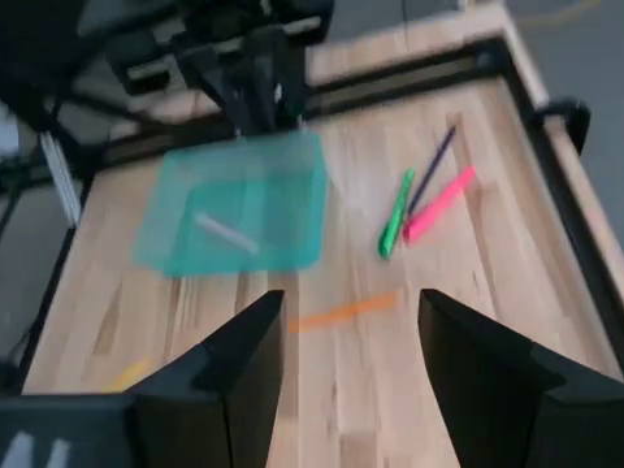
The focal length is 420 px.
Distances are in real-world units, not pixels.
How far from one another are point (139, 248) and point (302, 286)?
0.757ft

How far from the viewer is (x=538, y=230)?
49.2 centimetres

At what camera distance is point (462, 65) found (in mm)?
662

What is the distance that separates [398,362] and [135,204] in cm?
51.1

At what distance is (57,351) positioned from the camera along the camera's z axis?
603 millimetres

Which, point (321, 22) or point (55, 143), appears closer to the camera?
point (321, 22)

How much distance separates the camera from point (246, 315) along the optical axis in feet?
0.28

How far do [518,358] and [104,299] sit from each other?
0.66 metres

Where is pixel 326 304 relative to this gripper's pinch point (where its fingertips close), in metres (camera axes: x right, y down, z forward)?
(0.007, 0.069, 0.411)

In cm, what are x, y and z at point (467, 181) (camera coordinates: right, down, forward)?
(20.6, -7.0, 55.6)

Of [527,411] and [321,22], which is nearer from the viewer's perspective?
[527,411]

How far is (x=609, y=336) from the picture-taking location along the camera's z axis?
41.3 cm

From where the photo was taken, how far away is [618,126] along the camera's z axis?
1543 millimetres

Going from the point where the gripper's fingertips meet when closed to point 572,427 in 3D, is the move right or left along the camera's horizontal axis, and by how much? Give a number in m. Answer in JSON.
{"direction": "right", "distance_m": 0.021}

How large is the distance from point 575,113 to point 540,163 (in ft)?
0.25

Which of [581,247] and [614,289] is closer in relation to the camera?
[614,289]

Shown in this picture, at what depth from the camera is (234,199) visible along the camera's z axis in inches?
25.88

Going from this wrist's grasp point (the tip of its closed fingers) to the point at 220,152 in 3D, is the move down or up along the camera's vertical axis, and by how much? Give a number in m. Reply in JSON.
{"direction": "up", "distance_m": 0.146}

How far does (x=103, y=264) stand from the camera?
66.8 centimetres

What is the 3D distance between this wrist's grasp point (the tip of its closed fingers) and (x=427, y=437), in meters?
0.37

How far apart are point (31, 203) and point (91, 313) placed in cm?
211.2

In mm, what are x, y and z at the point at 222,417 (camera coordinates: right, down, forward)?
(-12, 24, 55)

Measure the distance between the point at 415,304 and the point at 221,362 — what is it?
17.61 inches

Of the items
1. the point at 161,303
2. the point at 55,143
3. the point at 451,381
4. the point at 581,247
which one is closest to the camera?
the point at 451,381

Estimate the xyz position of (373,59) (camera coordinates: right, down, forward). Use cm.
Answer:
(10.8, -30.6, 73.4)

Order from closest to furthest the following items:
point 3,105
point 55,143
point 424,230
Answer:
point 424,230 → point 3,105 → point 55,143

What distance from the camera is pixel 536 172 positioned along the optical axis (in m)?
0.53
